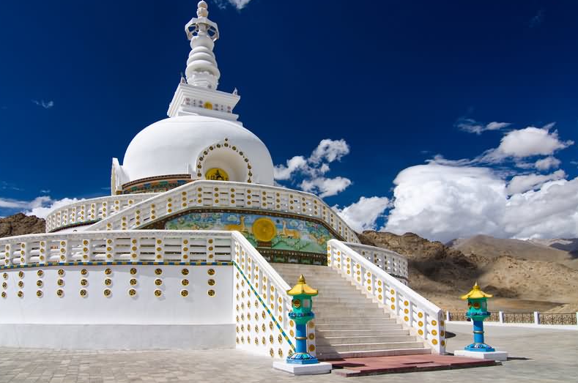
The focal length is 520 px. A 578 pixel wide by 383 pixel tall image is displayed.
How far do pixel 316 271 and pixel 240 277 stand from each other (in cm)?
278

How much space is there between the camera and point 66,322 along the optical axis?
44.1ft

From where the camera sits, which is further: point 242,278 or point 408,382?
point 242,278

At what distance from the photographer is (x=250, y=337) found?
12.7 meters

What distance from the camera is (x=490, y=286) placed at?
244 feet

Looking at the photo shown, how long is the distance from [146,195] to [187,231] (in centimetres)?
641

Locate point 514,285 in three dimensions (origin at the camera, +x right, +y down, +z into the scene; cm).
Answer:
(3055, 1280, 7260)

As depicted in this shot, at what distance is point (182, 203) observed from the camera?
16.4 metres

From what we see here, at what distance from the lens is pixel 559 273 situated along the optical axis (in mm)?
70874

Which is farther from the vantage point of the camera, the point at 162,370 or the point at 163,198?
the point at 163,198

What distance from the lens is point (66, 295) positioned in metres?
13.6

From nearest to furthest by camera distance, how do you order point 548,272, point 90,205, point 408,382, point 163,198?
point 408,382 → point 163,198 → point 90,205 → point 548,272

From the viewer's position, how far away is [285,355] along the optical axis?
35.5 ft

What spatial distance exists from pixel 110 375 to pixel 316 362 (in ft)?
12.1

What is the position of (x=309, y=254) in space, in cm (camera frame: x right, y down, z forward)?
(65, 206, 1702)

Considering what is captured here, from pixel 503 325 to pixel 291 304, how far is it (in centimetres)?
1814

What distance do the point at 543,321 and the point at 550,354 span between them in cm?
1231

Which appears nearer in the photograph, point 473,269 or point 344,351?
point 344,351

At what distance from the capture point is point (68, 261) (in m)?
13.7

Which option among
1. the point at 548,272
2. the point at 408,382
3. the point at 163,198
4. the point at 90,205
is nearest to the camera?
the point at 408,382

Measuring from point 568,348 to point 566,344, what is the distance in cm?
141

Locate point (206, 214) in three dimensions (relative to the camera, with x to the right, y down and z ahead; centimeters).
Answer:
(-266, 73, 1645)

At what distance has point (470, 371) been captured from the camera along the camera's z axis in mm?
10128
